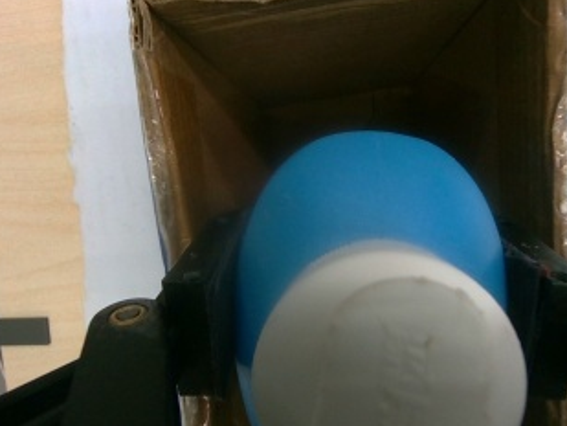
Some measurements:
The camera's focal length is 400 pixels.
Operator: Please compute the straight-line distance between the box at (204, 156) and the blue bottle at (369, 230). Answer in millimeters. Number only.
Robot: 71
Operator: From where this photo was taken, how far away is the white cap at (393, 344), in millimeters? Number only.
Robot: 55
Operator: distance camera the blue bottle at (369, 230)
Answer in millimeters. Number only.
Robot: 69
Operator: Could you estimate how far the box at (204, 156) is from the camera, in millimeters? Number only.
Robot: 125
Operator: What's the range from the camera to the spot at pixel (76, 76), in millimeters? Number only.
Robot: 284
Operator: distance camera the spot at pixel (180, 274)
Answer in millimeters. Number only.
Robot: 73
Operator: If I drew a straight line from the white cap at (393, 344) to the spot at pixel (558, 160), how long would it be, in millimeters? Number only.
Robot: 65
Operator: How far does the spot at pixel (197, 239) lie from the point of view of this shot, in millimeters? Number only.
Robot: 87
